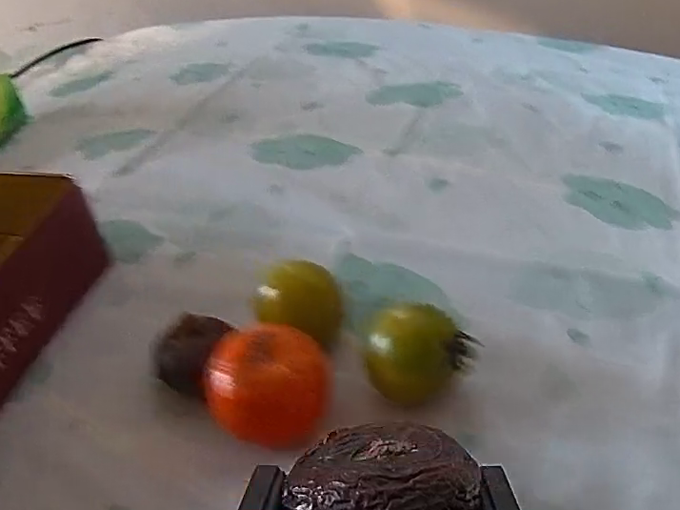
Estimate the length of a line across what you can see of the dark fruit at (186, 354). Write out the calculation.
Real span ≈ 3.1 cm
Endpoints: (171, 390), (203, 316)
Span in pixels = √((203 - 171)² + (390 - 316)²) = 81 px
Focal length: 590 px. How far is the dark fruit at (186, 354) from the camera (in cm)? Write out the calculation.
Depth = focal length × real span / span in pixels = 590 × 3.1 / 81 = 22.6 cm
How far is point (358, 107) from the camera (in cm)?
38.4
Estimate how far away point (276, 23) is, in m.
0.54
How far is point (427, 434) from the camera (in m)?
0.11
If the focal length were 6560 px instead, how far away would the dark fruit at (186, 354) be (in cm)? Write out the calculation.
Depth = focal length × real span / span in pixels = 6560 × 3.1 / 81 = 251.1 cm
